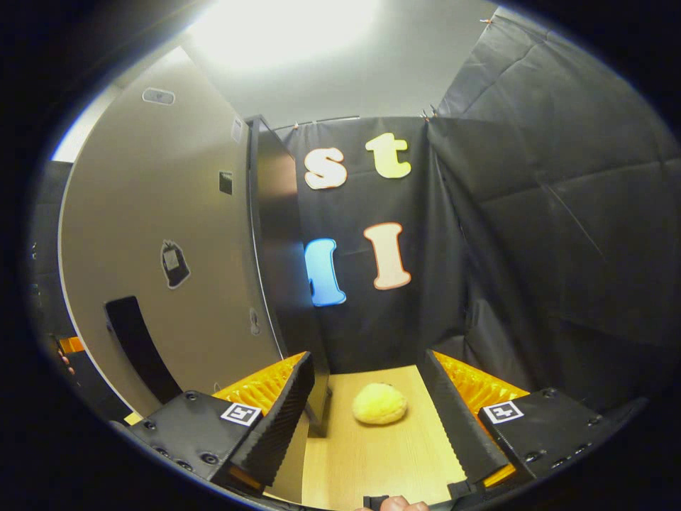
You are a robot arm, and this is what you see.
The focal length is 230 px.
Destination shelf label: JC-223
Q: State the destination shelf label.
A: The destination shelf label is JC-223.
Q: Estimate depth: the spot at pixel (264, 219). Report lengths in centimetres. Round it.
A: The image puts the spot at pixel (264, 219) at a depth of 42 cm.
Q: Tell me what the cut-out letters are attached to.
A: The black sheet at the back.
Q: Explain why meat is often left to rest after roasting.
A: Resting helps the meat keep more of its juices when it is sliced.
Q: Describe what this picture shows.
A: A fisheye view shows two gripper fingers in front of a fuzzy yellow object on a light wooden surface, with colourful letters on a black backdrop and a large grey panel on the left.
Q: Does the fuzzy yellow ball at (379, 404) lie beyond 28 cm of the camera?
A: yes
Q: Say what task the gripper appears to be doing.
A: The gripper seems to be approaching a soft yellow object, perhaps to pick it up.
